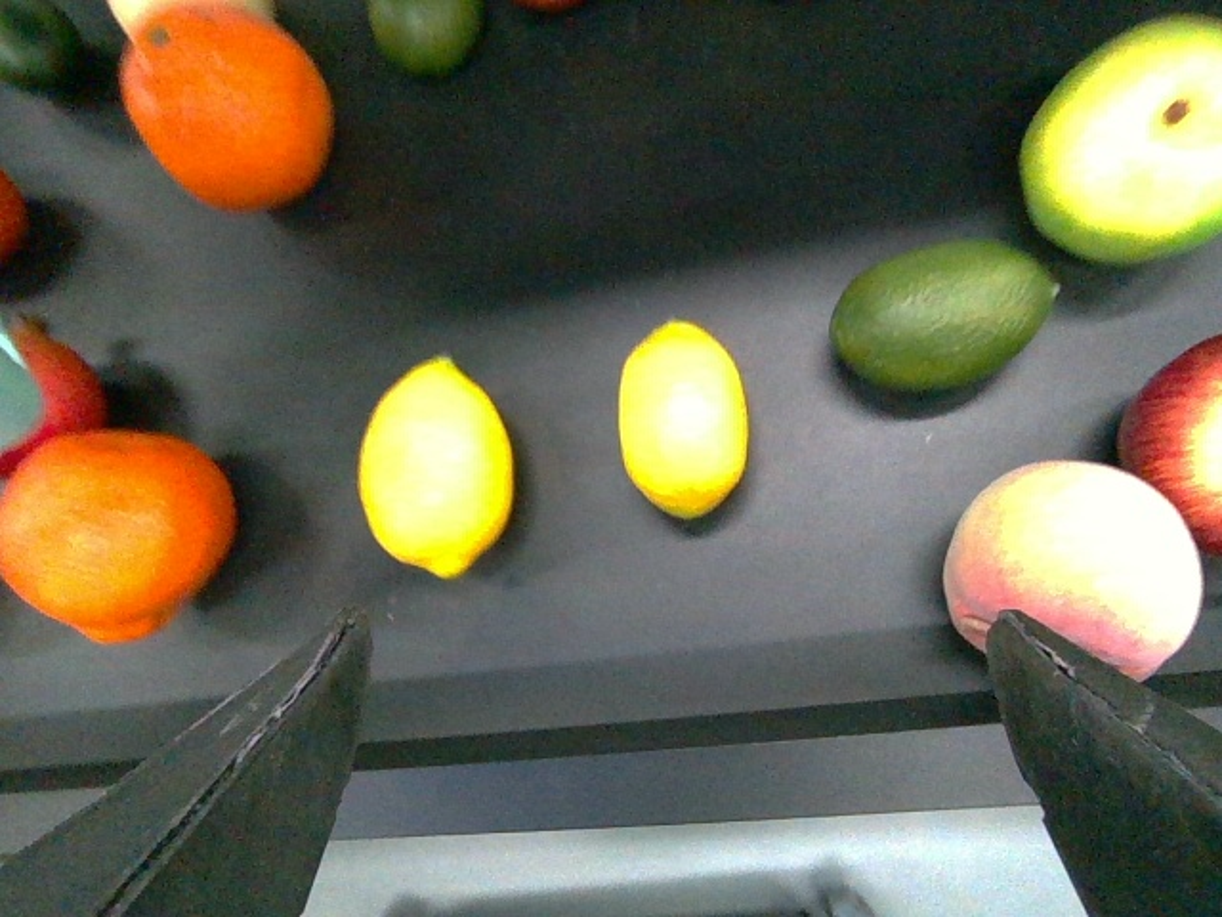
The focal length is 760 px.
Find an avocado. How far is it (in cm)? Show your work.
Location: (940, 312)
Edges: (922, 249), (967, 384)
Size in the image = sqrt((967 - 922)**2 + (384 - 249)**2) = 142 px
Real size ~ 5.2 cm
Depth = focal length * real size / size in the image = 760 * 5.2 / 142 = 27.8 cm
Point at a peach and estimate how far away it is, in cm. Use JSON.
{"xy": [1079, 562], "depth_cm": 20.6}
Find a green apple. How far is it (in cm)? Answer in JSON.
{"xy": [1127, 144], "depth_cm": 24.6}
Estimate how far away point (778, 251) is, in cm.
32.9
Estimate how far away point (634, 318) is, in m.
0.337
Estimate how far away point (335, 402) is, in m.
0.365
